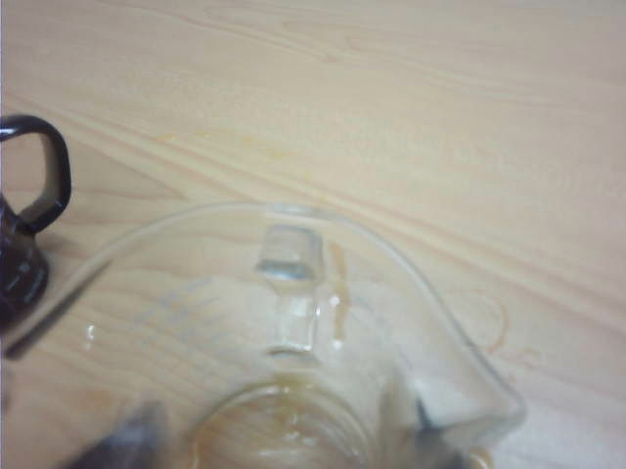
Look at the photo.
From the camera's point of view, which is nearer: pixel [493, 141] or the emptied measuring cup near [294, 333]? That's the emptied measuring cup near [294, 333].
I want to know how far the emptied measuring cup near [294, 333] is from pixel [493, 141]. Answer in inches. Looks like 5.1 inches.
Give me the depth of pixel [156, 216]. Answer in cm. The depth is 16.7 centimetres.
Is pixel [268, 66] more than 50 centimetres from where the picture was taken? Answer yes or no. no
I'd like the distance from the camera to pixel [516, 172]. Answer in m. Estimated at 0.181 metres.
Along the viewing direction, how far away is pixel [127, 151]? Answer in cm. I'd say 19.8 centimetres.
